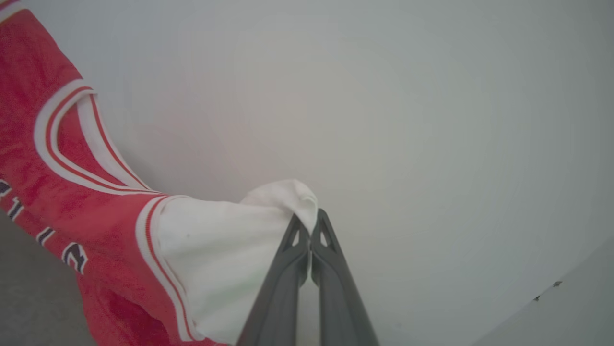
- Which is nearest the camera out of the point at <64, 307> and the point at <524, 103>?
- When the point at <64, 307> and the point at <524, 103> are compared by distance to the camera, the closer is the point at <64, 307>.
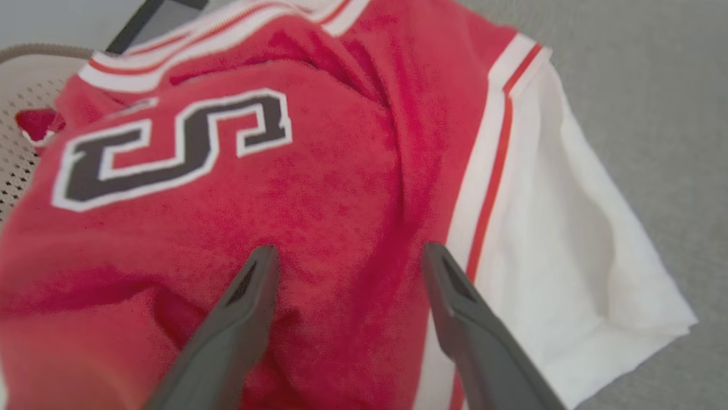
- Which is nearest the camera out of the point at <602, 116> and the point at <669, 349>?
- When the point at <602, 116> and the point at <669, 349> are compared by distance to the camera, the closer is the point at <669, 349>.
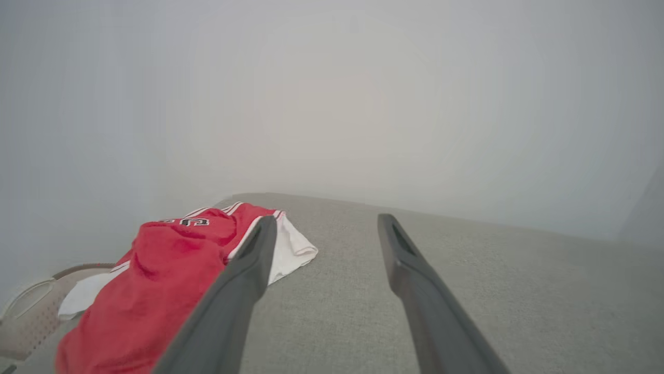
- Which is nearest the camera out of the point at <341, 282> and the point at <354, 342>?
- When the point at <341, 282> and the point at <354, 342> are compared by distance to the camera, the closer is the point at <354, 342>.
